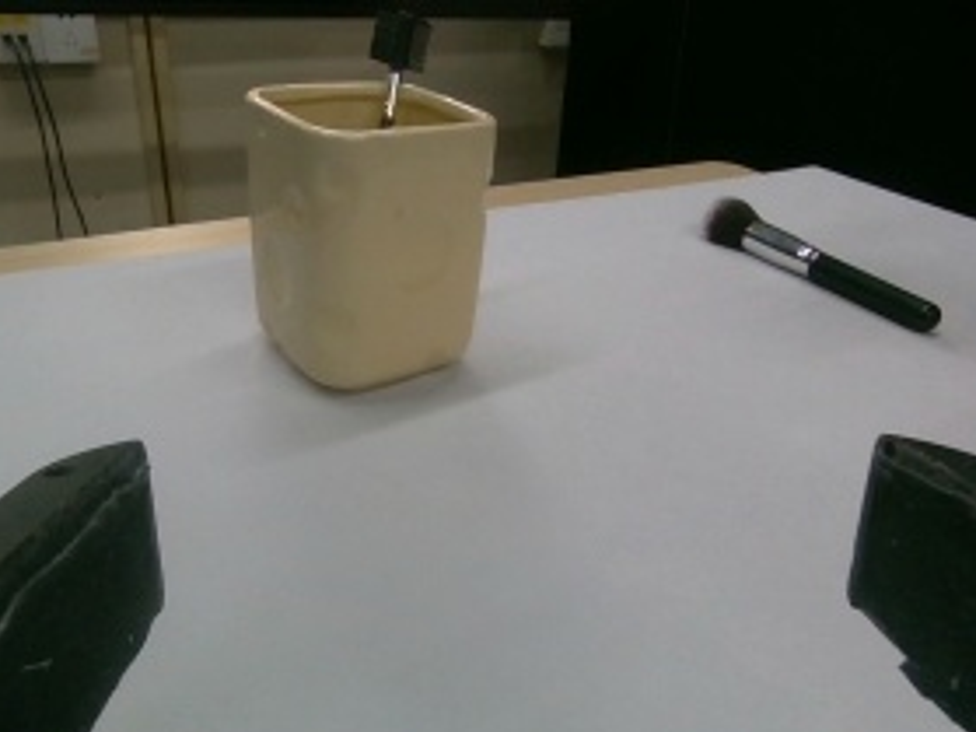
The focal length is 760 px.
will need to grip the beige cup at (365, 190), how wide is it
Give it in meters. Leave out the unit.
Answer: 0.094
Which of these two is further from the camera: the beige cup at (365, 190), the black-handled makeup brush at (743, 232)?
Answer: black-handled makeup brush
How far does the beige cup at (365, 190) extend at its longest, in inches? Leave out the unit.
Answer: 5.2
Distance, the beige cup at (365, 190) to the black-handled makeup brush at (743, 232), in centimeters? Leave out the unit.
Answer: 32.4
